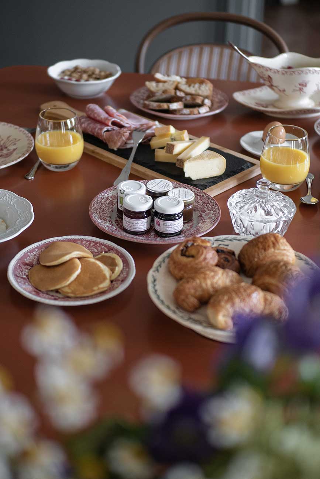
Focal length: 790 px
**Measure longest side of the white bowl located at x=84, y=86. In feet, please. Just the number.**
0.5

**ok so the croissant located at x=243, y=304 or the red patterned plate located at x=190, y=228, which is the big one**
red patterned plate

**Looking at this picture, how long is the round white plate located at x=55, y=297 in feet? Just the number.**
0.6

**Which lies at a shorter distance from the camera: the wooden tray under slate or the white bowl located at x=84, y=86?**
wooden tray under slate

